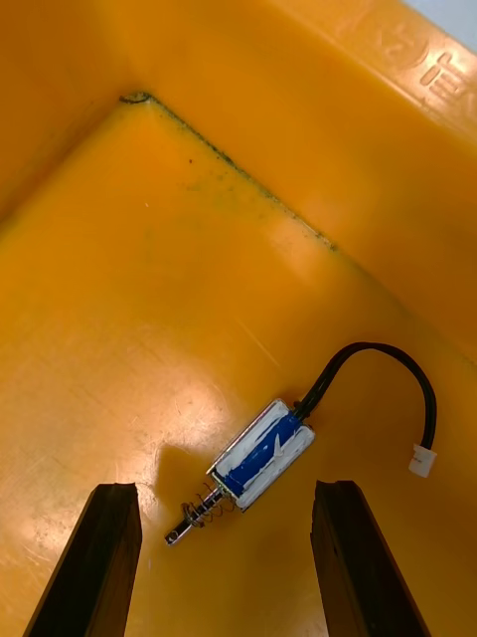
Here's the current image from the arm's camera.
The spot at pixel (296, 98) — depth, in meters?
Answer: The spot at pixel (296, 98) sits about 0.090 m away.
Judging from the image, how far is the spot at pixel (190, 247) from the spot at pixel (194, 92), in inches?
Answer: About 1.9 in apart.
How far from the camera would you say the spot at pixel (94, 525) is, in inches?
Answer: It's 3.3 in away.
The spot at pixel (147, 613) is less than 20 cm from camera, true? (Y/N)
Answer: Y
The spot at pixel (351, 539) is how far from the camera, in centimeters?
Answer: The depth is 8.0 cm.
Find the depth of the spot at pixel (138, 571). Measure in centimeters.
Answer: I'd estimate 12.2 cm.
